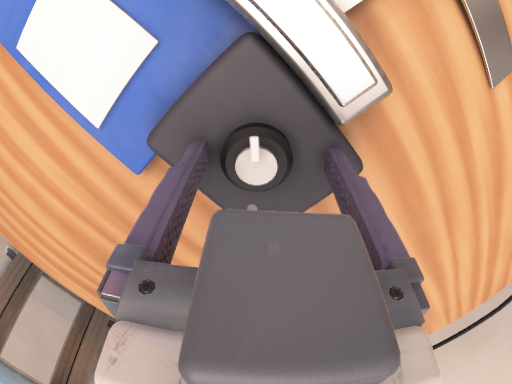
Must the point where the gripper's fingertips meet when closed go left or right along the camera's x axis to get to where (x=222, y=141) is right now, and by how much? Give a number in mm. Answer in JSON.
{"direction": "left", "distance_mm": 30}

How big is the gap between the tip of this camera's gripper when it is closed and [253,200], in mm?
40

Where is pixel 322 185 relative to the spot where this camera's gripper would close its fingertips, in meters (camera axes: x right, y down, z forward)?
(0.042, 0.020, 0.013)

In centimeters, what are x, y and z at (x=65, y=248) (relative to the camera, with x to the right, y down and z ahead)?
(-28.6, 8.5, 29.0)

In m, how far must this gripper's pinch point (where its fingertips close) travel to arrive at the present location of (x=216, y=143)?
0.035

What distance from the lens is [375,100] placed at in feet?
0.434

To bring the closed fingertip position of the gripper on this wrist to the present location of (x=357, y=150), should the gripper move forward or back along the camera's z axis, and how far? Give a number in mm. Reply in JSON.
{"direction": "forward", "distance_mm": 31}

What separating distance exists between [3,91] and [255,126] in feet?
0.945

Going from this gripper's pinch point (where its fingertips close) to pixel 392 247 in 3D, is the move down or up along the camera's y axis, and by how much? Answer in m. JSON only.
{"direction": "down", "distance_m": 0.047}

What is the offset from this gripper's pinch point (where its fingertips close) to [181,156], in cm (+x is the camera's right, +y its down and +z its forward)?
(-6.0, 0.0, 0.2)

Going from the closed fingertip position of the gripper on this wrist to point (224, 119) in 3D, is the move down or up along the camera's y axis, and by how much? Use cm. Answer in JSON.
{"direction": "up", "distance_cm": 2.1}

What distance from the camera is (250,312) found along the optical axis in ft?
0.105

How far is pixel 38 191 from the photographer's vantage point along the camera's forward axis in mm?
231

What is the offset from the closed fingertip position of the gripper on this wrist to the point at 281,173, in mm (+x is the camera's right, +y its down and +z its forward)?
(9, 13, -7)

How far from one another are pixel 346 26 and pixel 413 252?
28.3cm

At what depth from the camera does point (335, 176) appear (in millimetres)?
141

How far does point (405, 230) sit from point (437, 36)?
0.681 feet

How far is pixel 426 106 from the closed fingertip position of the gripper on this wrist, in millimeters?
147

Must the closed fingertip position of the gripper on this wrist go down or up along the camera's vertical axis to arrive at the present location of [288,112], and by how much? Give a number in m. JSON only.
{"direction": "up", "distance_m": 0.025}

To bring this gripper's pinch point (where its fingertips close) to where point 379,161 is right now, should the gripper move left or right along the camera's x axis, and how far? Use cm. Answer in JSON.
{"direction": "right", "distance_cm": 10.3}
